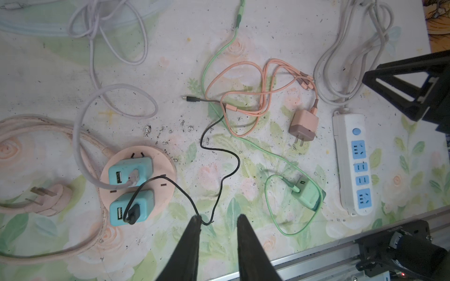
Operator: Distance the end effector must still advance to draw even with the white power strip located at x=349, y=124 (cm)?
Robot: Roughly 22.6 cm.
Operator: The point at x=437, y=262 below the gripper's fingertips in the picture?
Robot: Yes.
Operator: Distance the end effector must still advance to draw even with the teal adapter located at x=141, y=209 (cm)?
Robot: Roughly 6.8 cm.
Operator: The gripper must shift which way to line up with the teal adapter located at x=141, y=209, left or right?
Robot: Left, as far as I can tell.
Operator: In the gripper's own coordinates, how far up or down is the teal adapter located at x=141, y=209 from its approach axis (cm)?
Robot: Move 6.7 cm down.
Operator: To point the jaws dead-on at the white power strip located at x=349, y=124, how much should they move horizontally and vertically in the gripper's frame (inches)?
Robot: It's 10.4 in right and 1.4 in down.
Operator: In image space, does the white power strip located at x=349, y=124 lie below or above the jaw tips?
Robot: The white power strip located at x=349, y=124 appears above the jaw tips in the shot.
